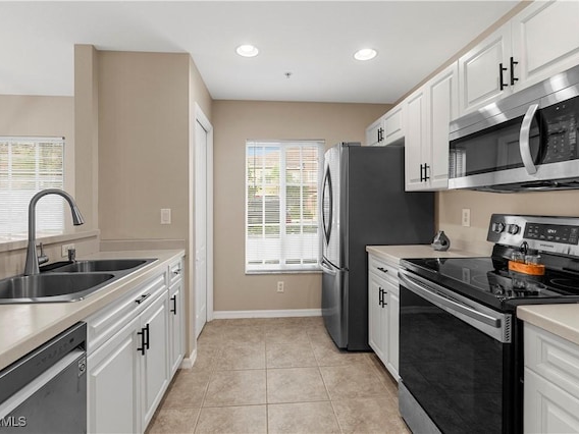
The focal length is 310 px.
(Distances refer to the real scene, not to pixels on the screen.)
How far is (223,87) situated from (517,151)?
2624 mm

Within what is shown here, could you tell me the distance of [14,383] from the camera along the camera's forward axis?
74cm

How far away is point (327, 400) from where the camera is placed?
205 cm

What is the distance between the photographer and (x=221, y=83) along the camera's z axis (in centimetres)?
302

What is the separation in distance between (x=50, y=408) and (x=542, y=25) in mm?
2345

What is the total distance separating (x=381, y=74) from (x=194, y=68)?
1681mm

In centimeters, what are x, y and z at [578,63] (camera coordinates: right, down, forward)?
(114, -60, 124)

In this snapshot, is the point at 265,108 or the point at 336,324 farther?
the point at 265,108

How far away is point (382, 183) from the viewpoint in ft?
8.87

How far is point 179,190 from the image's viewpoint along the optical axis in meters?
2.43

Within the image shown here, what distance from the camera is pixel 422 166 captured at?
2.38 m

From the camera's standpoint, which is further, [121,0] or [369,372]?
[369,372]

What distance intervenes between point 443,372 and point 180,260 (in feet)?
6.06

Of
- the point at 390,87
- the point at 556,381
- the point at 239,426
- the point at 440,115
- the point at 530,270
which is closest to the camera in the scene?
the point at 556,381

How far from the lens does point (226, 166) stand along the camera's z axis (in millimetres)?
3517

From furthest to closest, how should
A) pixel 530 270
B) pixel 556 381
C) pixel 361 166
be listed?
pixel 361 166 → pixel 530 270 → pixel 556 381

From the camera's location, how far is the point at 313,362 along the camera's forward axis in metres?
2.55

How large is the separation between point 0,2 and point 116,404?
93.6 inches

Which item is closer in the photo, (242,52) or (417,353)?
(417,353)

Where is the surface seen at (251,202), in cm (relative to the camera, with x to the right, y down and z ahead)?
(-45, -17, 362)

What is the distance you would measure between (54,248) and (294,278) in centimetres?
238

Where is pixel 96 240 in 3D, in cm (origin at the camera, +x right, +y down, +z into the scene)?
(-146, 18, 231)

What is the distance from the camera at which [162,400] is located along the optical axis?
2008 mm
